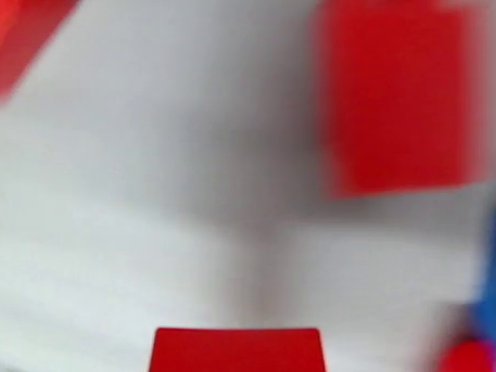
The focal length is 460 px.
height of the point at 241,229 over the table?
0.0cm
